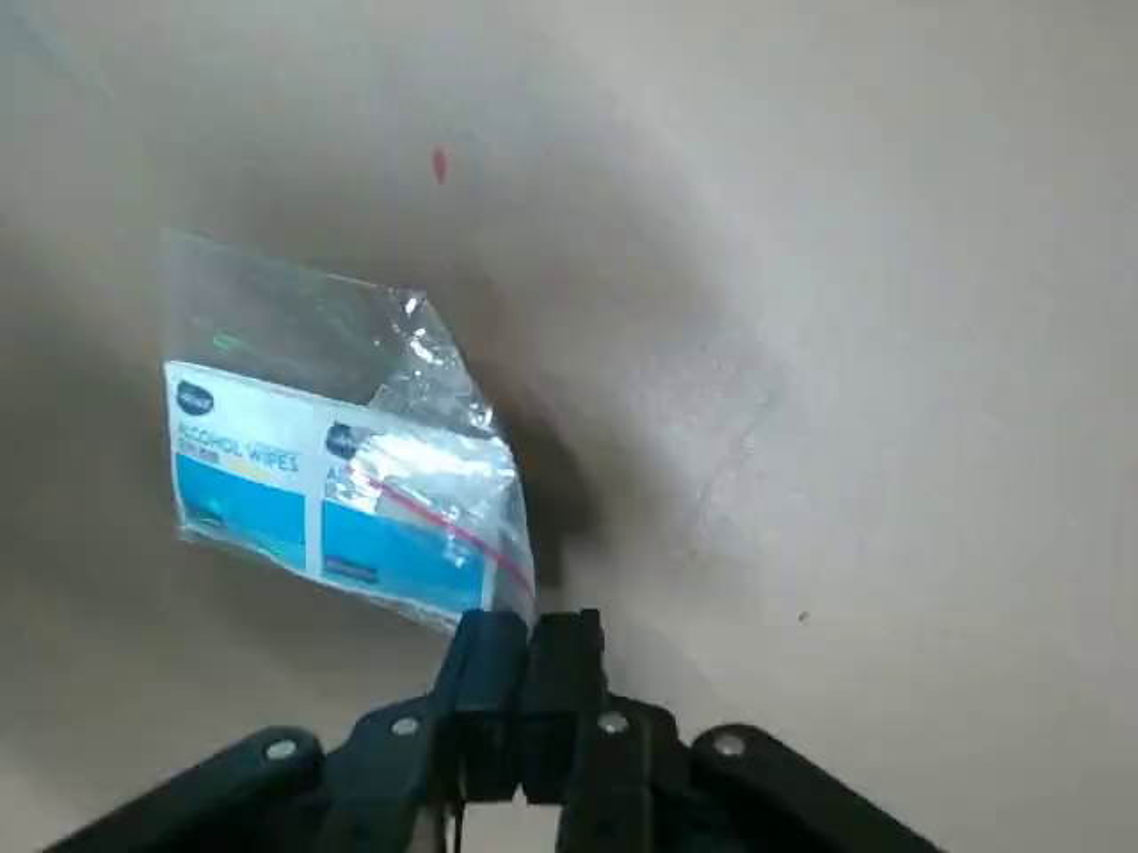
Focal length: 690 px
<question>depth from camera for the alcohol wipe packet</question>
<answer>17.0 cm.</answer>
